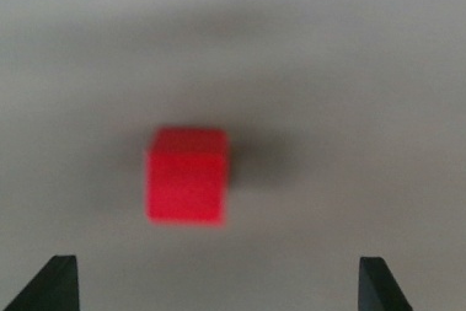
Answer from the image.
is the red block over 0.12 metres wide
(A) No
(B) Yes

A

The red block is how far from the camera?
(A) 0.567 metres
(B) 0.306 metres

B

